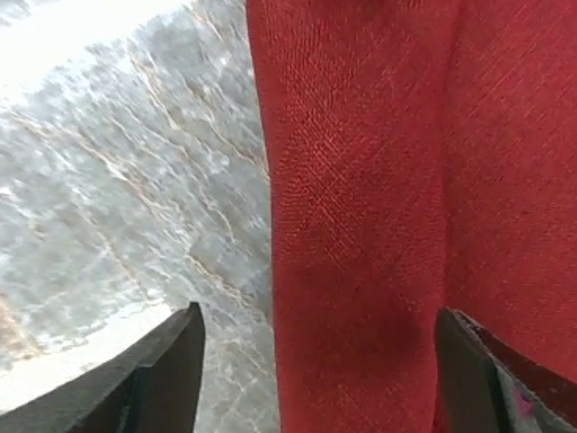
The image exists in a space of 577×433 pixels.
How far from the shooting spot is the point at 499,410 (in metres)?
0.095

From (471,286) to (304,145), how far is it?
0.079 metres

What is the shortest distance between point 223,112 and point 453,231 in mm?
81

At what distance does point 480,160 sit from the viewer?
0.190 m

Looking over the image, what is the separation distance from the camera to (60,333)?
0.638 ft

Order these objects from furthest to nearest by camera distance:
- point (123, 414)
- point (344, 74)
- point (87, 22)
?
point (87, 22)
point (344, 74)
point (123, 414)

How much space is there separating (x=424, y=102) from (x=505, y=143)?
0.042m

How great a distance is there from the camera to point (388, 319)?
163mm

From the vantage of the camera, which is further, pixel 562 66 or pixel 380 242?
pixel 562 66

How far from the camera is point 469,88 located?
0.187 m

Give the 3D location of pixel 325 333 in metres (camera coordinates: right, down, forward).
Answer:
(0.010, 0.031, 0.163)

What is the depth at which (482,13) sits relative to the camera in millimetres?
183

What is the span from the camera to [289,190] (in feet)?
0.528

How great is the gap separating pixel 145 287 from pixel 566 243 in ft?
0.449

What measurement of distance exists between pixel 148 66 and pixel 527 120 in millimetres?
117

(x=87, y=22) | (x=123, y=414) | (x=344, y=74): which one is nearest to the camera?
(x=123, y=414)

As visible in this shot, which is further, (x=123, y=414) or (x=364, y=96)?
(x=364, y=96)

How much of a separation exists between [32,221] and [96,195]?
21 millimetres

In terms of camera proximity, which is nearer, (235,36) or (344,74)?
(344,74)

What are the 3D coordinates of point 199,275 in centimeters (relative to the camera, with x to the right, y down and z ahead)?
(-2.7, 1.8, 19.3)

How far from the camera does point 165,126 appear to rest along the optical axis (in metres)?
0.186

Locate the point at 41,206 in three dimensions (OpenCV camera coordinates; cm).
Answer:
(-7.4, -0.3, 18.8)

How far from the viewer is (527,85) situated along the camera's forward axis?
18.7 centimetres
